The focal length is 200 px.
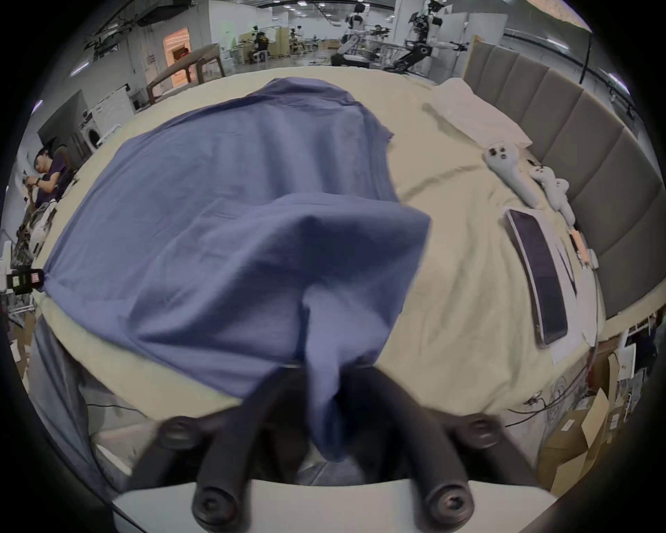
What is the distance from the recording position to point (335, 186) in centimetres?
17.6

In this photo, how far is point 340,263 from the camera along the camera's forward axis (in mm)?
129

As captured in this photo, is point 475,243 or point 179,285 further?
point 475,243

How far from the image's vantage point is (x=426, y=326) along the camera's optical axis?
123 mm

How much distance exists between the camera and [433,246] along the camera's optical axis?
6.00 inches

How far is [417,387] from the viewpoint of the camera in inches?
4.12

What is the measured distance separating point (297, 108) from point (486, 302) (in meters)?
0.387

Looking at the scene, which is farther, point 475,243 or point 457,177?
point 457,177

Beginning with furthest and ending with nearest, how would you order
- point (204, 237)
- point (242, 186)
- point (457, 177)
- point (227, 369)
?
1. point (457, 177)
2. point (242, 186)
3. point (204, 237)
4. point (227, 369)

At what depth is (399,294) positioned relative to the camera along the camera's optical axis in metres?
0.124

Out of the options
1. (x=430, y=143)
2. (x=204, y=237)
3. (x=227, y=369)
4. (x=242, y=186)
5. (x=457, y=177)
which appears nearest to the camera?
(x=227, y=369)

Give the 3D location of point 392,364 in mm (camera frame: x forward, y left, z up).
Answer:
(111, -38, -62)

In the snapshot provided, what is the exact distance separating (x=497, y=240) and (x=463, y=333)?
118mm

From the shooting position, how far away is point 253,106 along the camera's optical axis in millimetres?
277

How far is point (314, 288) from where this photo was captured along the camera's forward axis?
13.0 cm

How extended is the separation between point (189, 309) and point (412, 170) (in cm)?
25.3

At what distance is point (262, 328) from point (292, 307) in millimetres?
24

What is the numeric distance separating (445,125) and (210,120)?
0.468m

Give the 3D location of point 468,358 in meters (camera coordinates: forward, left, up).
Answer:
(0.112, -0.098, -0.067)

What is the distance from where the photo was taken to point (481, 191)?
0.200m

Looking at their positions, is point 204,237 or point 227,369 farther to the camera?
point 204,237

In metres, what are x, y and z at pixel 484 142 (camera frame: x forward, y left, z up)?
(0.259, -0.296, 0.244)

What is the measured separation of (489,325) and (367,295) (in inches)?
4.25
